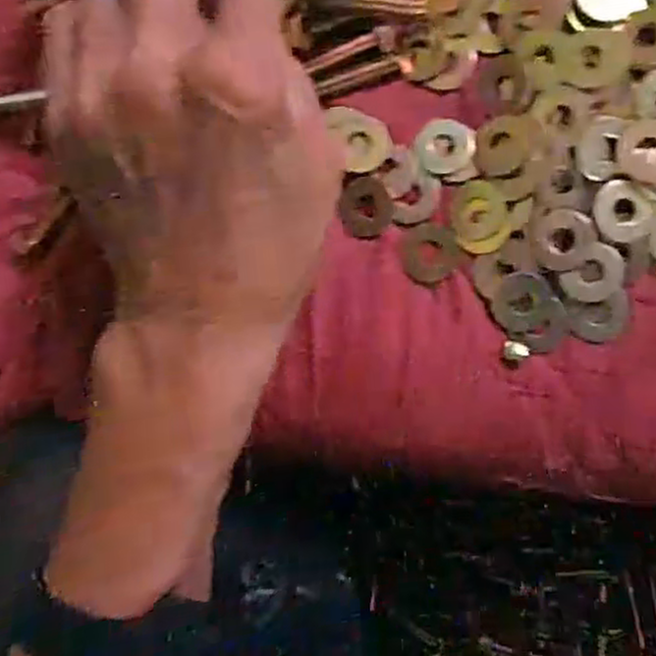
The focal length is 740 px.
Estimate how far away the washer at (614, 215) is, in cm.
30.0
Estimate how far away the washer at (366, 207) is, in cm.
30.9
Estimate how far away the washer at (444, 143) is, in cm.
31.1
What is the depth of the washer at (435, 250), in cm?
31.2
